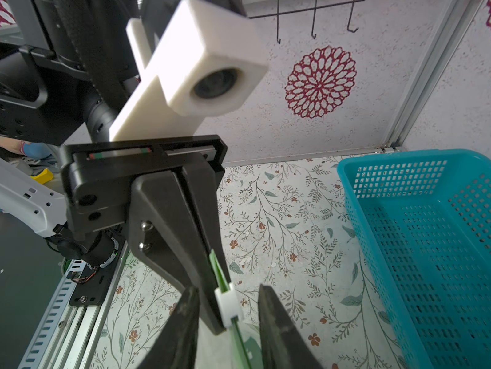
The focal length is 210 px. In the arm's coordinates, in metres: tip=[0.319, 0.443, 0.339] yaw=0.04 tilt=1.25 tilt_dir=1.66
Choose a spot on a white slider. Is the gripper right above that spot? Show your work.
White slider: pixel (228, 304)
Where the gripper would land: (230, 299)
Error right in the image ≈ -0.001 m
Error up in the image ≈ -0.001 m
Image right, in the arm's axes = (cos(yaw), sin(yaw)) = (cos(0.04), sin(0.04)) = (0.999, 0.040)
Image up, in the arm's axes = (-sin(yaw), cos(yaw)) = (-0.040, 0.999)
Move = error right × image right + error up × image up = -0.001 × (0.999, 0.040) + (-0.001) × (-0.040, 0.999) = (-0.001, -0.001) m
Goal = tip + move = (0.319, 0.443) + (-0.001, -0.001) = (0.318, 0.442) m
Length of the move = √((-0.001)² + (-0.001)²) = 0.001 m
Lined up (within 0.02 m)? 0.001 < 0.02, so yes
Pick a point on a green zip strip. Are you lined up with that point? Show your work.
Green zip strip: pixel (217, 269)
Where the gripper would land: (230, 299)
Error right in the image ≈ -0.006 m
Error up in the image ≈ 0.012 m
Image right, in the arm's axes = (cos(yaw), sin(yaw)) = (cos(0.04), sin(0.04)) = (0.999, 0.040)
Image up, in the arm's axes = (-sin(yaw), cos(yaw)) = (-0.040, 0.999)
Move = error right × image right + error up × image up = -0.006 × (0.999, 0.040) + 0.012 × (-0.040, 0.999) = (-0.006, 0.012) m
Goal = tip + move = (0.319, 0.443) + (-0.006, 0.012) = (0.313, 0.455) m
Length of the move = √((-0.006)² + 0.012²) = 0.013 m
Lined up (within 0.02 m)? 0.013 < 0.02, so yes
